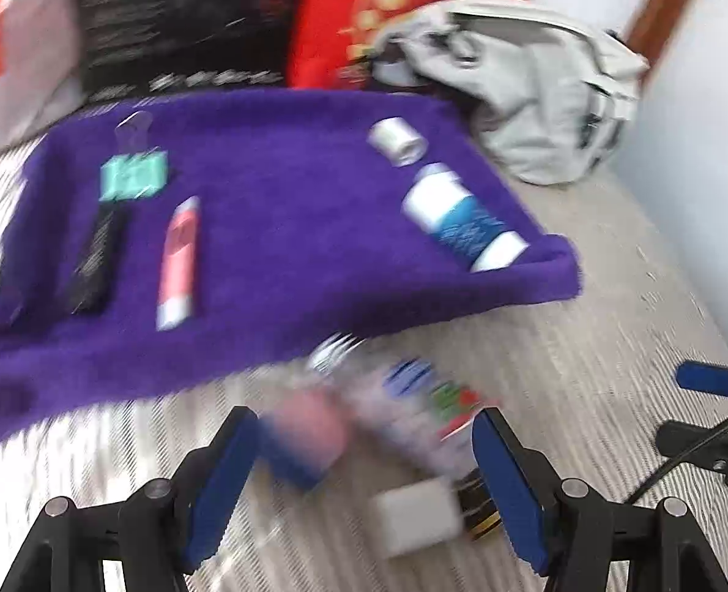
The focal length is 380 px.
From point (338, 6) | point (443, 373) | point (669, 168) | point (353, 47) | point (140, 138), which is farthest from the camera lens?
point (669, 168)

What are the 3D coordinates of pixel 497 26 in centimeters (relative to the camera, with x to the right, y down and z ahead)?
(11.2, -23.2, 24.6)

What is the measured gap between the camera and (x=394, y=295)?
0.171 meters

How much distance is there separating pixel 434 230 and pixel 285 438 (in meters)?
0.158

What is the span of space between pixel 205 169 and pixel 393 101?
0.172 m

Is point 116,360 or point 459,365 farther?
point 459,365

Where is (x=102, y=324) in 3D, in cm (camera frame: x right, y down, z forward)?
(-13.4, 1.3, 15.9)

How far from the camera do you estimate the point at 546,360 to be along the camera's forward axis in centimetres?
21.8

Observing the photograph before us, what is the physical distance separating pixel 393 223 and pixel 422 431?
5.99 inches

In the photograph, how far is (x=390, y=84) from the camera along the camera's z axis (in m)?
0.348

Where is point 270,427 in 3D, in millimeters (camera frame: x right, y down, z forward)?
(-38, 52, 141)

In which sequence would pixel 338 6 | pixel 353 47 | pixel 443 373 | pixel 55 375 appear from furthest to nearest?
pixel 353 47 > pixel 338 6 > pixel 443 373 > pixel 55 375

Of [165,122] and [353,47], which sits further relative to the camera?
[353,47]

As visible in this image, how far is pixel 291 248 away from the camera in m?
0.215

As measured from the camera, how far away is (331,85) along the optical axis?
333mm

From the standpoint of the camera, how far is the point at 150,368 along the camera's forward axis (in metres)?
0.137

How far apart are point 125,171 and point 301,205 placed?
0.408 ft

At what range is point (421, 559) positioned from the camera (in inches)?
5.32

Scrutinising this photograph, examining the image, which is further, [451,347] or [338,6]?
[338,6]

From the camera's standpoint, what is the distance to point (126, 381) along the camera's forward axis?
13.6cm

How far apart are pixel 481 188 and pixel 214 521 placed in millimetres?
270

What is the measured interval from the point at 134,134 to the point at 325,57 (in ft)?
0.626

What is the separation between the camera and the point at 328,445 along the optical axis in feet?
0.474
